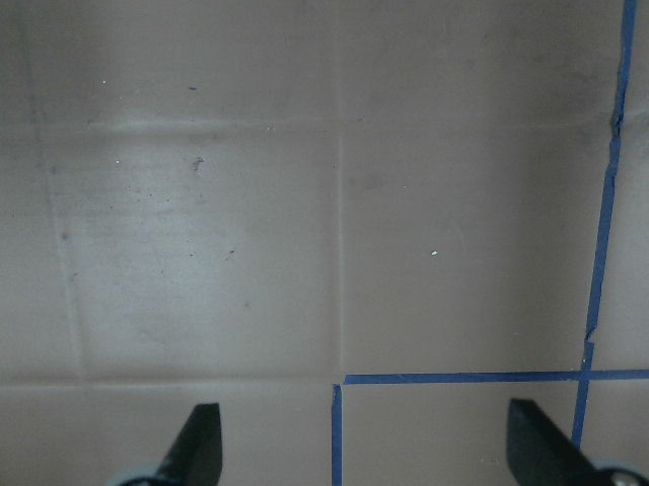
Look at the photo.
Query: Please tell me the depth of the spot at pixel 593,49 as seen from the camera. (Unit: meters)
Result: 0.380 m
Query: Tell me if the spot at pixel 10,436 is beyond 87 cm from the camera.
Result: No
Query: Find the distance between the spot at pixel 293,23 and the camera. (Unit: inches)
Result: 14.9 in
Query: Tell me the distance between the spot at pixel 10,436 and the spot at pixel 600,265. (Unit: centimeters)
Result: 59.2 cm
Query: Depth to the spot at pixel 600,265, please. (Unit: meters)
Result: 0.422 m
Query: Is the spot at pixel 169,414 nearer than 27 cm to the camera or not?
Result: No
